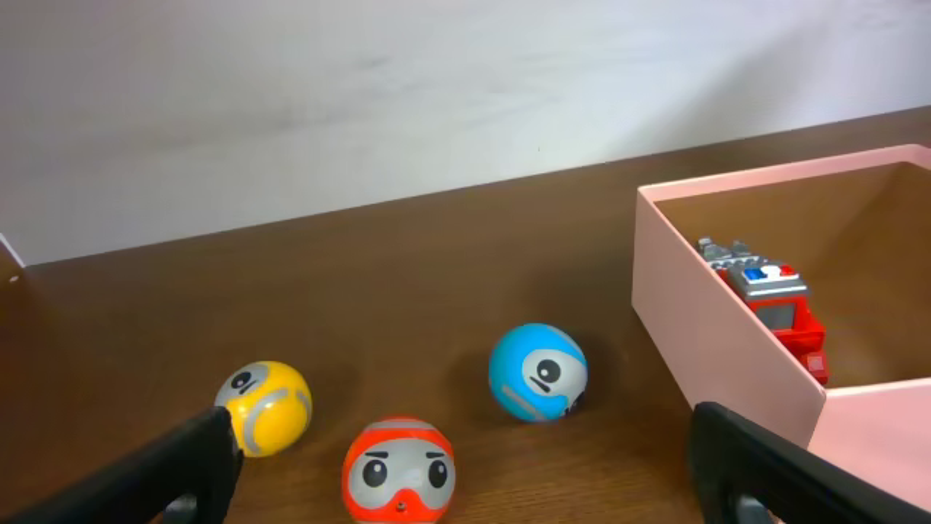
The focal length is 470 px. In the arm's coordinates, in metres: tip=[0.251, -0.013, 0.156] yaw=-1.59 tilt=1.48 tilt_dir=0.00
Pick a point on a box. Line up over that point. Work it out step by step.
Box: pixel (829, 213)
Where the gripper would land: below the picture
Error right in the picture ≈ 0.244 m
Error up in the picture ≈ 0.240 m
Picture right, in the arm's axes = (cos(yaw), sin(yaw)) = (cos(-1.59), sin(-1.59)) = (-0.019, -1.000)
Picture up, in the arm's axes = (-sin(yaw), cos(yaw)) = (1.000, -0.019)
Move = error right × picture right + error up × picture up = 0.244 × (-0.019, -1.000) + 0.240 × (1.000, -0.019) = (0.235, -0.249) m
New position = tip + move = (0.251, -0.013) + (0.235, -0.249) = (0.486, -0.262) m
Distance to move = √(0.235² + (-0.249)²) = 0.342 m
Lined up to begin with (within 0.02 m)? 0.342 ≥ 0.02, so no
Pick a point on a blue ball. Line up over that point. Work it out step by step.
Blue ball: pixel (538, 370)
Where the gripper would land: below the picture
Error right in the picture ≈ 0.024 m
Error up in the picture ≈ 0.129 m
Picture right, in the arm's axes = (cos(yaw), sin(yaw)) = (cos(-1.59), sin(-1.59)) = (-0.019, -1.000)
Picture up, in the arm's axes = (-sin(yaw), cos(yaw)) = (1.000, -0.019)
Move = error right × picture right + error up × picture up = 0.024 × (-0.019, -1.000) + 0.129 × (1.000, -0.019) = (0.129, -0.026) m
New position = tip + move = (0.251, -0.013) + (0.129, -0.026) = (0.380, -0.039) m
Distance to move = √(0.129² + (-0.026)²) = 0.132 m
Lined up to begin with (within 0.02 m)? 0.132 ≥ 0.02, so no
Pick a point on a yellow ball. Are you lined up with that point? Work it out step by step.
Yellow ball: pixel (264, 395)
Where the gripper would land: below the picture
Error right in the picture ≈ -0.138 m
Error up in the picture ≈ 0.130 m
Picture right, in the arm's axes = (cos(yaw), sin(yaw)) = (cos(-1.59), sin(-1.59)) = (-0.019, -1.000)
Picture up, in the arm's axes = (-sin(yaw), cos(yaw)) = (1.000, -0.019)
Move = error right × picture right + error up × picture up = -0.138 × (-0.019, -1.000) + 0.130 × (1.000, -0.019) = (0.133, 0.136) m
New position = tip + move = (0.251, -0.013) + (0.133, 0.136) = (0.384, 0.123) m
Distance to move = √(0.133² + 0.136²) = 0.190 m
Lined up (within 0.02 m)? 0.190 ≥ 0.02, so no
